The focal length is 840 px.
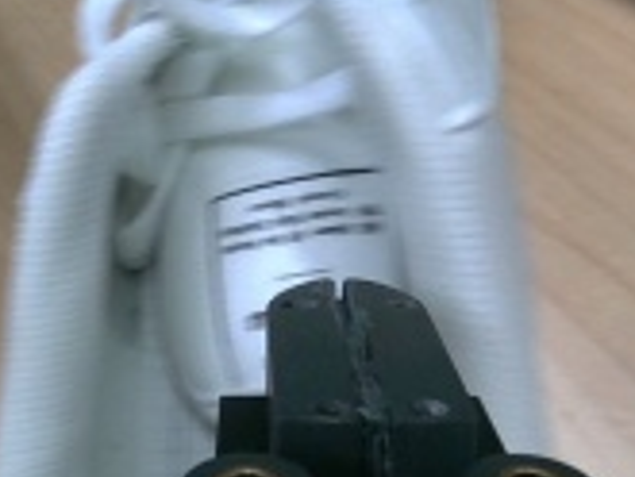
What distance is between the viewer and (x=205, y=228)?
0.498 ft

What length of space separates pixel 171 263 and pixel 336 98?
0.139ft

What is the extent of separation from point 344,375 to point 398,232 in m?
0.059

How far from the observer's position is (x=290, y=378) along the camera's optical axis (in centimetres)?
8.7

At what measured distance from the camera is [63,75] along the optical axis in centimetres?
29.1

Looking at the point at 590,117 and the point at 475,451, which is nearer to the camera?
the point at 475,451

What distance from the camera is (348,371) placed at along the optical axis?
89 millimetres

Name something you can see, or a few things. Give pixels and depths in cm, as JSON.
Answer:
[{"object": "sneaker", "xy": [305, 21], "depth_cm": 15.5}]

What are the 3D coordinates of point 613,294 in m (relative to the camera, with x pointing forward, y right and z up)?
(0.199, 0.069, -0.013)

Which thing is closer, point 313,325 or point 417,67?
point 313,325

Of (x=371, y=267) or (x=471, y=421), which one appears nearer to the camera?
(x=471, y=421)

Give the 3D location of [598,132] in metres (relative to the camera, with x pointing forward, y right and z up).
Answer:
(0.228, 0.074, 0.027)

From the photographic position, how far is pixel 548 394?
0.187 m

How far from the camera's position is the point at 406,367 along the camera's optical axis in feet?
0.296

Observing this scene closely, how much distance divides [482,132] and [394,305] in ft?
0.116

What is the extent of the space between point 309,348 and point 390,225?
54 millimetres

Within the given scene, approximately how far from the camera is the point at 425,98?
0.435 feet

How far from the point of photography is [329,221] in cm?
14.5
